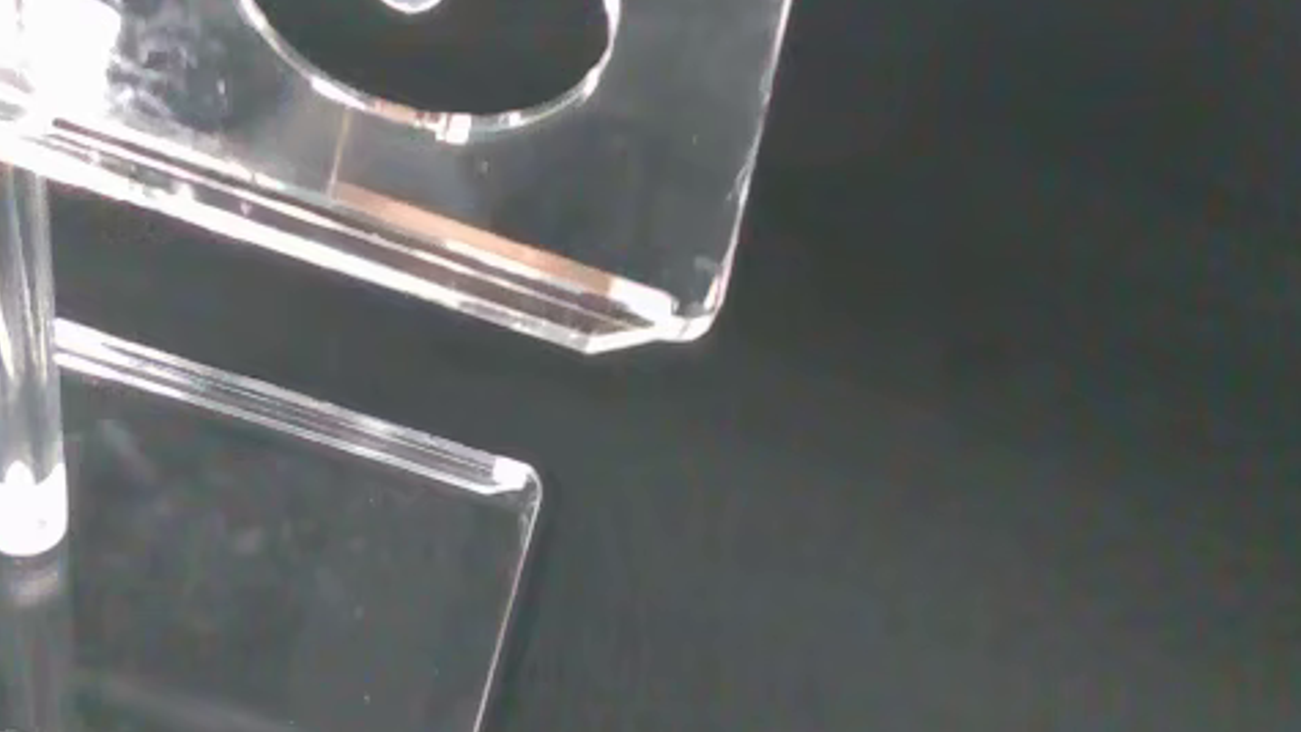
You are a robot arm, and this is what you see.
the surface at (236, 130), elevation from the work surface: 185mm
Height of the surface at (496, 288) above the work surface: 182mm
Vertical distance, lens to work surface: 334mm
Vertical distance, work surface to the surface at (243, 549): 0mm
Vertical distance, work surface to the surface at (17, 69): 184mm
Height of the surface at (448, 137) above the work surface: 186mm
